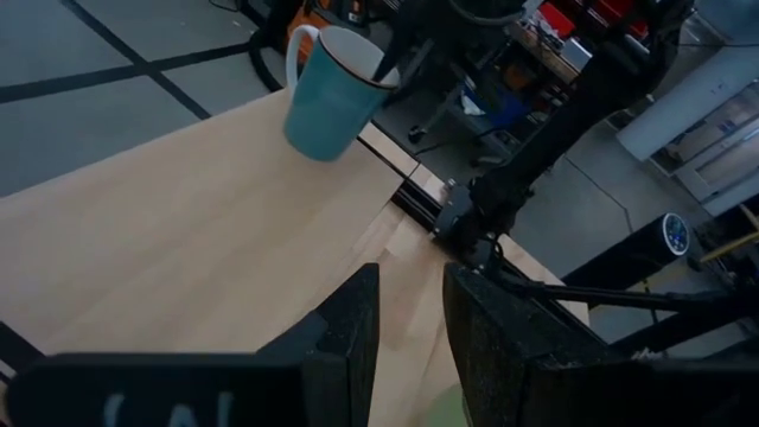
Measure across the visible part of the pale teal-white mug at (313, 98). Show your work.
Real size ~ 13.3 cm
Endpoints: (286, 134), (361, 37)
Size in the image = sqrt((361 - 286)**2 + (134 - 37)**2) = 123 px
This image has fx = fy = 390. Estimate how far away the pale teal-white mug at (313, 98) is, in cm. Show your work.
Depth = focal length * real size / size in the image = 390 * 13.3 / 123 = 42.2 cm
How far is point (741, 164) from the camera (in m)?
4.734
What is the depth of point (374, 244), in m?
0.627
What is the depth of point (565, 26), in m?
2.745
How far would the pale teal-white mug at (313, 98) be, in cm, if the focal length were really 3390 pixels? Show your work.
Depth = focal length * real size / size in the image = 3390 * 13.3 / 123 = 366.6 cm
